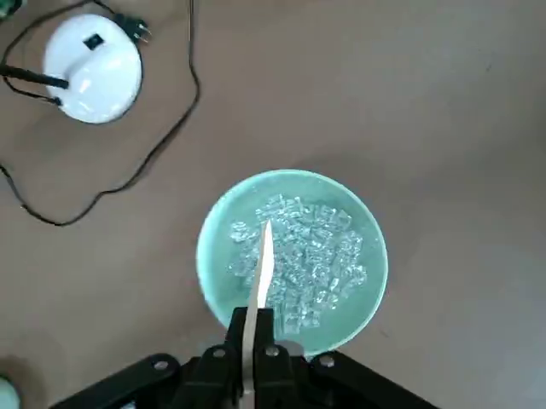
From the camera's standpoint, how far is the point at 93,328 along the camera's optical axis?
1.615ft

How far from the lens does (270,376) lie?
0.093 meters

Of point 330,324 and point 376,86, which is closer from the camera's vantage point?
point 330,324

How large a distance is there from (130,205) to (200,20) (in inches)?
10.38

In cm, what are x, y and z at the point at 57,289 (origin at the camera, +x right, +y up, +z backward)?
(-32.7, -12.6, -49.4)

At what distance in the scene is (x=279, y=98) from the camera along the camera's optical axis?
0.418 m

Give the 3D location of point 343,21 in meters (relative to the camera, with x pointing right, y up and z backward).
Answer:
(0.084, 0.223, -0.397)

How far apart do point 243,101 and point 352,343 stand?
35.0 centimetres

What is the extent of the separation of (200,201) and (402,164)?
10.38 inches

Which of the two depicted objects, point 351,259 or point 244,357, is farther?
point 351,259

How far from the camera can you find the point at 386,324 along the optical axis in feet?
1.411

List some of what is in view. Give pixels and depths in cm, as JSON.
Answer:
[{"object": "large mint bowl", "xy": [325, 327], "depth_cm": 36.3}, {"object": "spoon", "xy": [258, 282], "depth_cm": 17.6}]

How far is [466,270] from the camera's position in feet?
1.342

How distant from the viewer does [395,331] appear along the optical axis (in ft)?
1.410

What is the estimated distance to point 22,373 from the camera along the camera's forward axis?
520mm

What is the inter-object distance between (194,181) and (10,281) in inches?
13.37

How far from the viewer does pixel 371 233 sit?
337mm

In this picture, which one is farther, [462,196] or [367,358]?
[367,358]
